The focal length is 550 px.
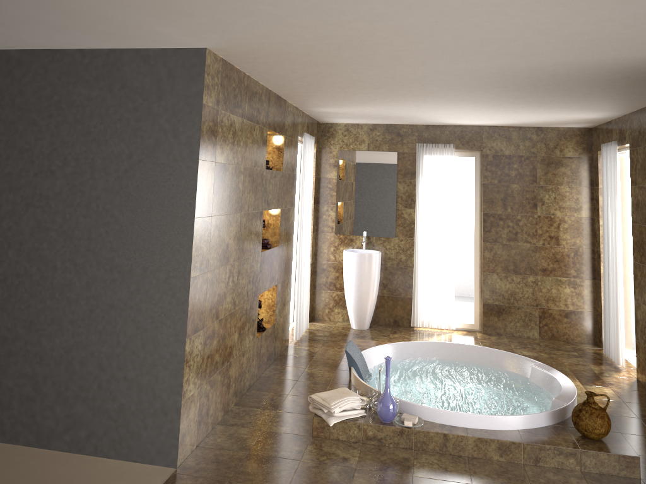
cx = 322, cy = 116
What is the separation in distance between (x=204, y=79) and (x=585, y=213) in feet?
16.7

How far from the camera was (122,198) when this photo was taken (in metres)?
3.44

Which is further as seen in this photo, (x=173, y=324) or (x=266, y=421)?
(x=266, y=421)

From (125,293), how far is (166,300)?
0.90 ft

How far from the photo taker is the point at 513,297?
6474 mm

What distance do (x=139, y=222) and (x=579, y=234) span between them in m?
5.21

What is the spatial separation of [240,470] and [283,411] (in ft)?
2.88

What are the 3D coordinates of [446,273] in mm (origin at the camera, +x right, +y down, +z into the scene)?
(1495, 1906, 6609)

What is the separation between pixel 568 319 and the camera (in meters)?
6.33

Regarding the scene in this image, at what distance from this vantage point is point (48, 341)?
340 cm

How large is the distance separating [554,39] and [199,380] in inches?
116

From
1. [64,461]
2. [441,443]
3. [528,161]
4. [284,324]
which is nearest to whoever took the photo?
[64,461]

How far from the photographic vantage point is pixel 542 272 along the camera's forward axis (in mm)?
6452

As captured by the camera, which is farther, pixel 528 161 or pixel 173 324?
pixel 528 161

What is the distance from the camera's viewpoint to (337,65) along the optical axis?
150 inches

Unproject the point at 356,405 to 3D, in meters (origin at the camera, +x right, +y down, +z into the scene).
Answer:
(0.22, 1.95, 3.68)

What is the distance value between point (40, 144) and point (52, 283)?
0.90 metres

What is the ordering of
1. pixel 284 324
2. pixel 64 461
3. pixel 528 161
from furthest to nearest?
pixel 528 161, pixel 284 324, pixel 64 461

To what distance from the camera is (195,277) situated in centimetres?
337

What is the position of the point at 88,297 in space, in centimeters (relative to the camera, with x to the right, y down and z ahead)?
(-146, 112, 339)

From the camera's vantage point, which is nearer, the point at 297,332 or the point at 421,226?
the point at 297,332

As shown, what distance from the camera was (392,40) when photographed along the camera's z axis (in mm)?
3124

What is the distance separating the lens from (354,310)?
643 cm
